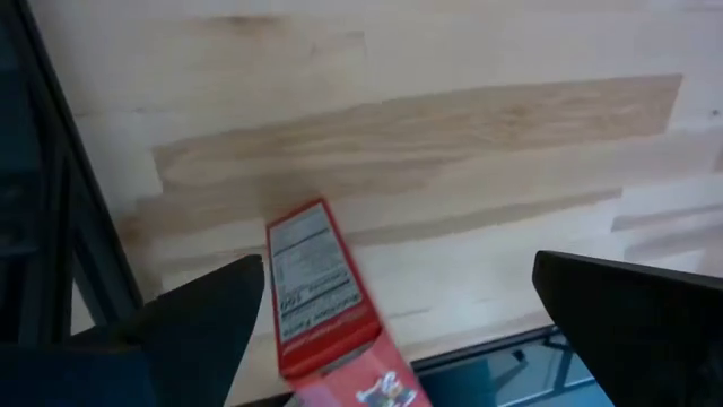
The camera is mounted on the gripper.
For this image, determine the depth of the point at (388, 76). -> About 0.225 m.
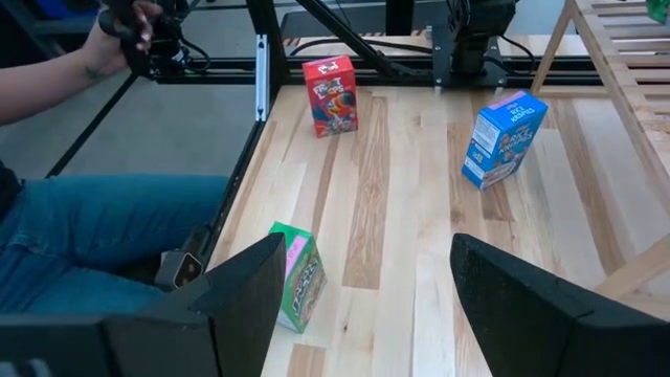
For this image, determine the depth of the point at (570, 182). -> About 0.490 m.
